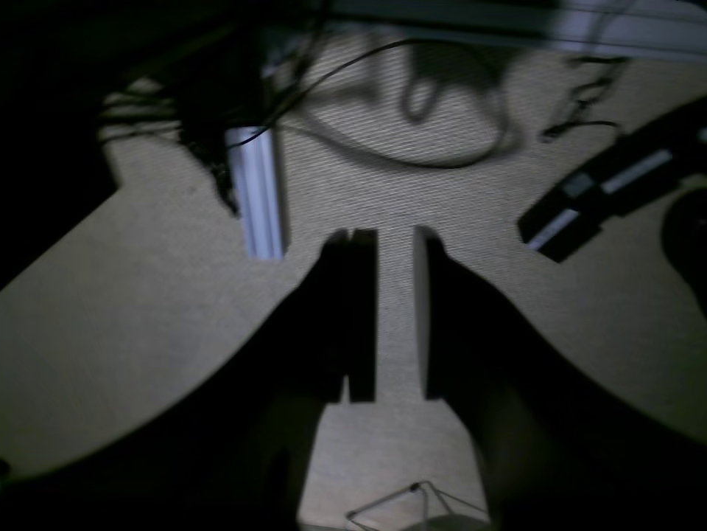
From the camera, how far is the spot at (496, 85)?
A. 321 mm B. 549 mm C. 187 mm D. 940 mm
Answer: B
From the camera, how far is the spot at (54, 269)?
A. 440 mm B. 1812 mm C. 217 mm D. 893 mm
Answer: D
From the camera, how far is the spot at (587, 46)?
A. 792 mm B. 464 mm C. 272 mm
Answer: B
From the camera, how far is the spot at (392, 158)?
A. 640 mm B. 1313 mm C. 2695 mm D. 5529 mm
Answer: A
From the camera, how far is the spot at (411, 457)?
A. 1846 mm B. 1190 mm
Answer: B
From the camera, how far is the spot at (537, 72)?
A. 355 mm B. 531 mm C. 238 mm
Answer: B
